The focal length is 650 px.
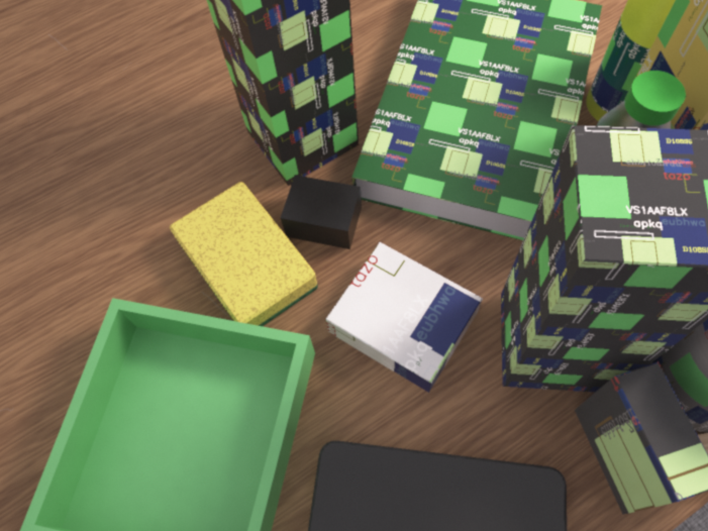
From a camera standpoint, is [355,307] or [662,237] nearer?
[662,237]

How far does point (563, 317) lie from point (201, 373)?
10.13 inches

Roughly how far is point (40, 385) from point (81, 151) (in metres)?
0.201

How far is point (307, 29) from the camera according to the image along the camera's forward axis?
0.402 metres

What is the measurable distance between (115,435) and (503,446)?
10.36 inches

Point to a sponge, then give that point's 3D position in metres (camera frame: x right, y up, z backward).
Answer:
(244, 256), at (-0.079, 0.006, -0.473)

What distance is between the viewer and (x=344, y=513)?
1.351ft

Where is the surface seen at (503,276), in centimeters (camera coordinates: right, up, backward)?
(11.2, -0.8, -48.6)

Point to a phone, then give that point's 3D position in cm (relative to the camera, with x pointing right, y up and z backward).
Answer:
(433,511), at (5.0, -15.6, -41.0)

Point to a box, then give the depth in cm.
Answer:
[627,253], 26.7 cm

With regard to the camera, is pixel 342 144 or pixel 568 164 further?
pixel 342 144

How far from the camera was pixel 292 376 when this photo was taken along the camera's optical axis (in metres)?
0.420

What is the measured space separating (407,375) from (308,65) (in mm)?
218

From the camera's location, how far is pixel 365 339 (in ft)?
1.444

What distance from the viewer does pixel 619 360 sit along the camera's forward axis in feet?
1.247

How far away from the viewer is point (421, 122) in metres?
0.511

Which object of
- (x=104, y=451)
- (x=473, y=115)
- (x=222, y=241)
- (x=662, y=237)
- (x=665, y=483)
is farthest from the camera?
(x=473, y=115)

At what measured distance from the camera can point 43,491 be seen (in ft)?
1.299

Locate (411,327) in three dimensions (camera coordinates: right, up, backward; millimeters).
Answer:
(39, -42, -442)

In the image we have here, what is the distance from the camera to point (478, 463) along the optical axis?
421 millimetres
